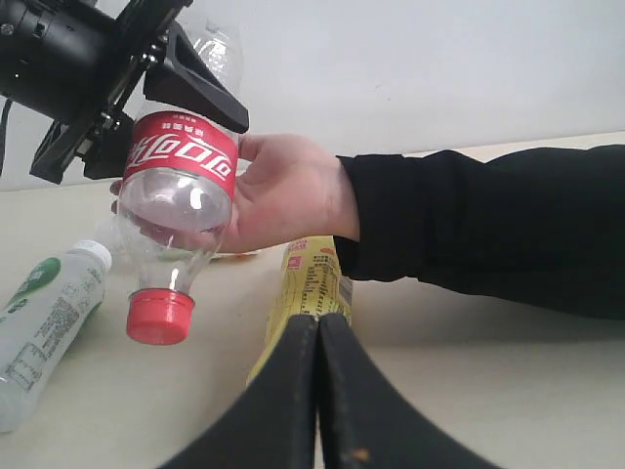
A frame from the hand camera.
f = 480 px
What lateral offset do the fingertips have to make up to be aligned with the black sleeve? 12.5 cm right
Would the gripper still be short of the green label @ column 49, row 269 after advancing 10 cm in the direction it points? yes
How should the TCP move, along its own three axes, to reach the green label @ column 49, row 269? 22.1 cm left, 11.3 cm down, 27.4 cm forward
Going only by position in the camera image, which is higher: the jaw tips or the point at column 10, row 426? the jaw tips
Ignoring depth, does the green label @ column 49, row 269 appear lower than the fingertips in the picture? no
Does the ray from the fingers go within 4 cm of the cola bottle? no
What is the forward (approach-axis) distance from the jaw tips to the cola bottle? 11.8 cm
